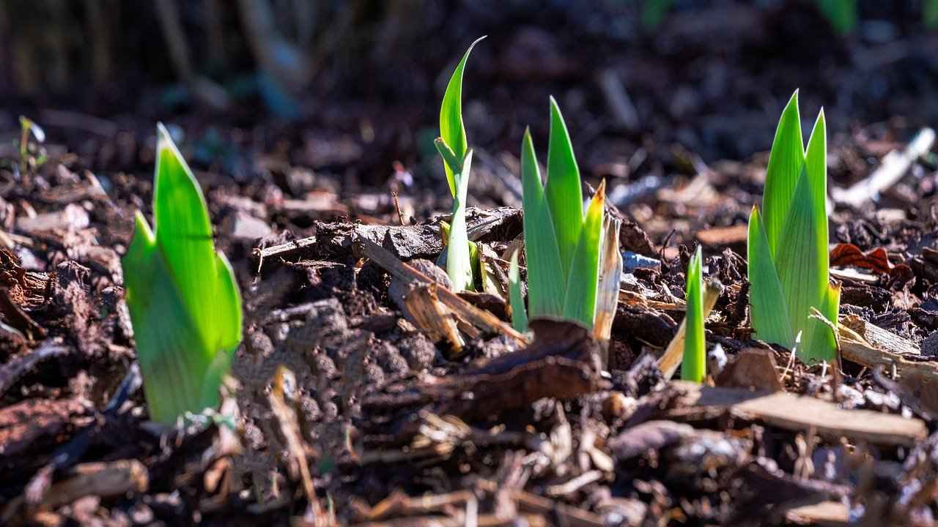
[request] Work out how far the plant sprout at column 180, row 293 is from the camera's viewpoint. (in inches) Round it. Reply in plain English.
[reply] About 18in from the camera.
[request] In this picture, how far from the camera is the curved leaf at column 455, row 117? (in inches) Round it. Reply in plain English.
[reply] 21in from the camera.
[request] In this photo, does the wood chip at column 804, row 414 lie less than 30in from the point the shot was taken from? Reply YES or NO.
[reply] YES
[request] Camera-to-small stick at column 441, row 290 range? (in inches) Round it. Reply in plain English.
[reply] Around 21in.
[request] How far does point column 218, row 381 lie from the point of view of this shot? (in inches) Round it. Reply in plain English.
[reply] Roughly 18in from the viewpoint.
